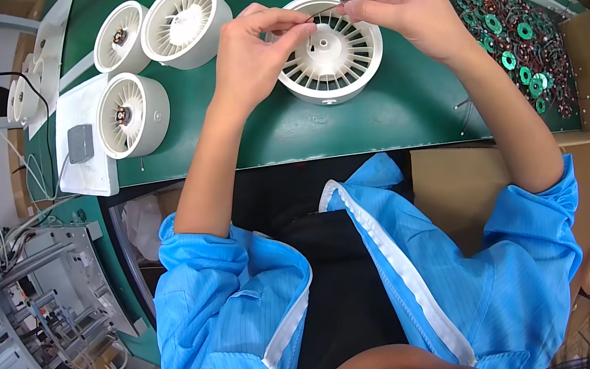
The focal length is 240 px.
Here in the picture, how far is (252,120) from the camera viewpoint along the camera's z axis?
348 millimetres

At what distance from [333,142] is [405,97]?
128mm

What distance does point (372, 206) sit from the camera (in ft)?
1.044

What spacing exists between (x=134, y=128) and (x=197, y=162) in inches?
6.72

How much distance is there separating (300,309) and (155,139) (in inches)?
12.98

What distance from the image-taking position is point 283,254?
0.356 m

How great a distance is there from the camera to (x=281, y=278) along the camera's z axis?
0.975 feet

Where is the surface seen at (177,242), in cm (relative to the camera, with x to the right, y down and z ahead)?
(-15.7, 7.9, 28.7)

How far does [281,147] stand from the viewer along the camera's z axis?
13.47 inches

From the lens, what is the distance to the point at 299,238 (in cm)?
37.8

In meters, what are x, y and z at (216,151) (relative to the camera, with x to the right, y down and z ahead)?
(-0.088, -0.036, 0.258)

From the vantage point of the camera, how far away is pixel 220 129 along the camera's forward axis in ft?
0.799

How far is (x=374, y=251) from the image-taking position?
0.753 ft

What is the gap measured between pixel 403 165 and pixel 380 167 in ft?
0.192

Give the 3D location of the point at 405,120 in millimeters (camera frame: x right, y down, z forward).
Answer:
(160, -92, 313)

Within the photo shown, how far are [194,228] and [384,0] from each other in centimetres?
36.3

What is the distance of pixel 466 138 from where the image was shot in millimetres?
299
